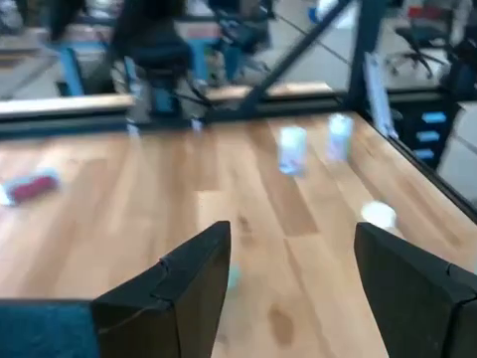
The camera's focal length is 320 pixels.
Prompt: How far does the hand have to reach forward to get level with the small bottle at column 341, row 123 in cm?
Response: That'd be 36.1 cm.

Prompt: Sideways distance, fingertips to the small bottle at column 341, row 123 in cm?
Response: Probably 9.0 cm right.

